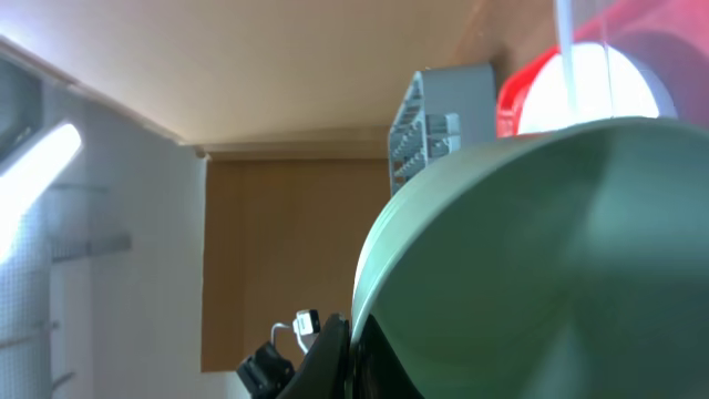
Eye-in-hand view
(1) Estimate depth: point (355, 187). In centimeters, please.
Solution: around 113.4 cm
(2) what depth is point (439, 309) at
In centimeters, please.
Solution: around 12.9 cm
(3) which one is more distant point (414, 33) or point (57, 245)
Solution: point (57, 245)
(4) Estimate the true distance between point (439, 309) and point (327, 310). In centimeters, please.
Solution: around 100.4 cm
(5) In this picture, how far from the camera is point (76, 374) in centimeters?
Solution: around 193.5 cm
